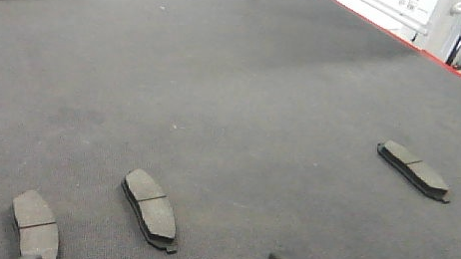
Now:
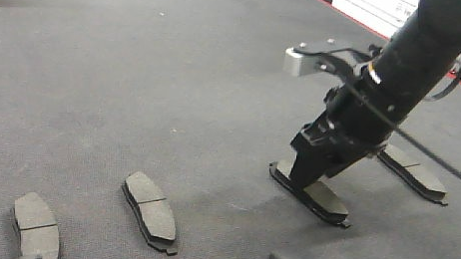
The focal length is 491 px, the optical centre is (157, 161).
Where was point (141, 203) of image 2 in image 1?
[140, 201]
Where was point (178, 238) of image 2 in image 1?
[177, 236]
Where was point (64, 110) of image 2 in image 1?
[64, 106]
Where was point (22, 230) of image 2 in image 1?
[21, 228]
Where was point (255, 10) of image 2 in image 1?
[257, 4]
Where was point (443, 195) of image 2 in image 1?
[445, 193]
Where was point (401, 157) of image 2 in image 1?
[403, 154]
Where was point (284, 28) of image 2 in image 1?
[286, 22]
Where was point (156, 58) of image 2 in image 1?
[156, 53]
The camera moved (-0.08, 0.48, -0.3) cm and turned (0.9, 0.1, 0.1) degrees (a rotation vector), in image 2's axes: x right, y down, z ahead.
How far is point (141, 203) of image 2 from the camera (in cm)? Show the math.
Same point in image 1: (140, 201)
Lens distortion: small
Corrected for the turn = (140, 201) rotated by (-0.9, -0.1, -0.1) degrees = (139, 209)
Parallax in y = 209 - 203 = 6 px, too small to triangulate
Estimated depth ≈ 49.3 cm
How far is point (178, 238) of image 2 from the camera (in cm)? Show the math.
Same point in image 1: (177, 236)
Lens distortion: small
Corrected for the turn = (177, 236) rotated by (-0.9, -0.1, -0.1) degrees = (176, 244)
Parallax in y = 244 - 238 = 6 px, too small to triangulate
Estimated depth ≈ 47.9 cm
